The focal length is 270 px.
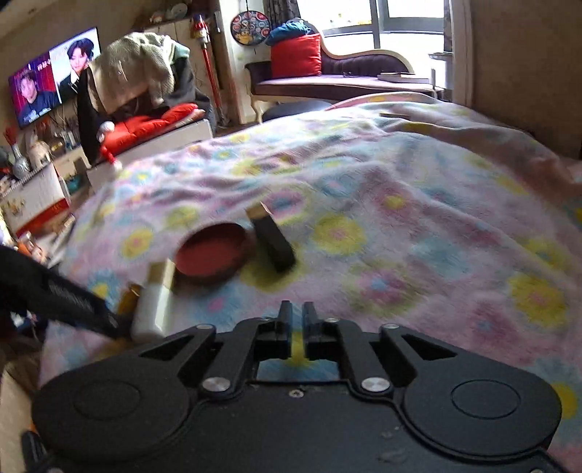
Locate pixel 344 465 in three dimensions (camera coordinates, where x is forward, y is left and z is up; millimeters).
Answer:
(34, -8, -39)

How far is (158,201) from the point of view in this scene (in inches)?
14.76

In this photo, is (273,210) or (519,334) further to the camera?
(273,210)

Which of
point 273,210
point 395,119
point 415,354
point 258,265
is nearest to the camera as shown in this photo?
point 415,354

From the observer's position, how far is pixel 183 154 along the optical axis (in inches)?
23.19

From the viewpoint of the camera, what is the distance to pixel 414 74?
51.03 inches

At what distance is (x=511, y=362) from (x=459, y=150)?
14.17 inches

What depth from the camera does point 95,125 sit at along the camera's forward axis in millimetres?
827

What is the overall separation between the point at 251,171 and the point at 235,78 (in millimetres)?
2137

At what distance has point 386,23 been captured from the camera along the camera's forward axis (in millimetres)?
1401

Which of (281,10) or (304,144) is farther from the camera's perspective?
(281,10)

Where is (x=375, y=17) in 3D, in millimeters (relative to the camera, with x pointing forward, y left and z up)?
(1397, -560, 1602)

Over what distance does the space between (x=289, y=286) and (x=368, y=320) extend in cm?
6.8

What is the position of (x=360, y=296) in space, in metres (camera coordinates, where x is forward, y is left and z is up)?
(0.186, -0.044, -0.039)

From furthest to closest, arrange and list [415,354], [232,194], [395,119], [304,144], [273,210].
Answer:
[395,119] > [304,144] > [232,194] > [273,210] > [415,354]

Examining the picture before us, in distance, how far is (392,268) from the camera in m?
0.199

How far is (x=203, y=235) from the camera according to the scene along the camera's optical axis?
0.268 meters

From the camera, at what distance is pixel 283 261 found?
21.7 cm

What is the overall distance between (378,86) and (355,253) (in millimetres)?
1228

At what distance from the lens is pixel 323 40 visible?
176.9 cm

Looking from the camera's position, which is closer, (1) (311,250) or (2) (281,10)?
(1) (311,250)

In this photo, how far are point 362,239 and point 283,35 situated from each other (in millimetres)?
2234

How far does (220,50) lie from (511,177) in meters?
2.508
